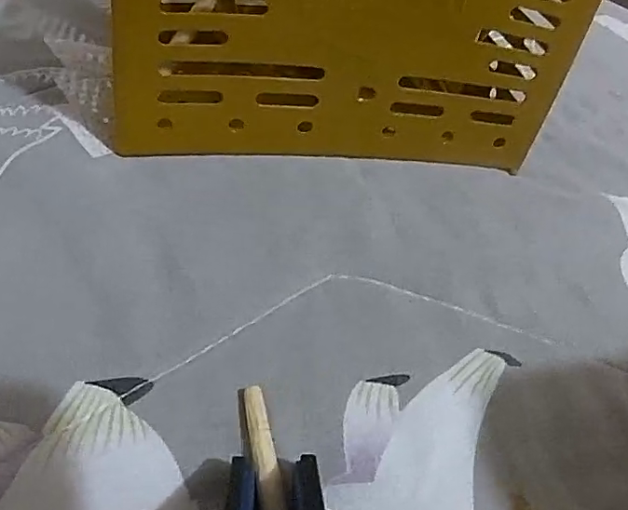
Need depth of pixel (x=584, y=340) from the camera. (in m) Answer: roughly 0.167 meters
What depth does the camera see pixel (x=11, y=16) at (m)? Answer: roughly 0.217 meters
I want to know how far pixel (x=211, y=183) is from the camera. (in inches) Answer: roughly 6.9 inches
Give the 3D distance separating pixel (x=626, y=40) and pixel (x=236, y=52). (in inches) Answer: roughly 12.6 inches
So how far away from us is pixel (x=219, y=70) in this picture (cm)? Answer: roughly 16.3 centimeters
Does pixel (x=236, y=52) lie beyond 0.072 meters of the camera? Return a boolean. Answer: true
